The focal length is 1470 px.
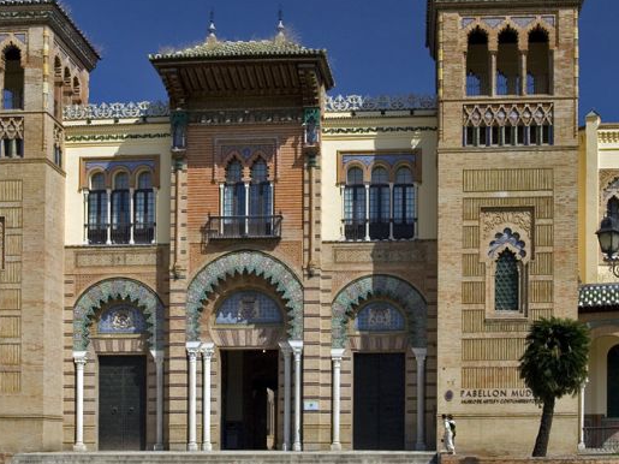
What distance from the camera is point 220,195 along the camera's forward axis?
33.6 metres

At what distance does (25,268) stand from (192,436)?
5302 mm

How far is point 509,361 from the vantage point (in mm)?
31294

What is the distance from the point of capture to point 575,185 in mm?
31597

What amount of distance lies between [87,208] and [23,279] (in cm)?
266

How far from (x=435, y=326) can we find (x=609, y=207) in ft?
19.7

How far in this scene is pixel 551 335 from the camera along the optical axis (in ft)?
94.0

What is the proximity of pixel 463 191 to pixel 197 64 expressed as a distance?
6582 mm

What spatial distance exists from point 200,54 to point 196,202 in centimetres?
341

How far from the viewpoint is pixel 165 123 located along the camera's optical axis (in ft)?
112

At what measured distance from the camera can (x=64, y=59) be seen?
115 feet

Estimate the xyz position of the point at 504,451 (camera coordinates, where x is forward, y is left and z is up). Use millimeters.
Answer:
(30929, -4066, -4579)

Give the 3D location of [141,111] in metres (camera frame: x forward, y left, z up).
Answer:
(34.56, 3.96, 2.84)

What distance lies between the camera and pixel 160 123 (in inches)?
1351

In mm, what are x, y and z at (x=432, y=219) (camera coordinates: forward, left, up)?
(33097, -2752, 284)

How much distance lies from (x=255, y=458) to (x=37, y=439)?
5.03 m

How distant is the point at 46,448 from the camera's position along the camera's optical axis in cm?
3222

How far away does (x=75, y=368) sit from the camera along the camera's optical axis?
3384 centimetres
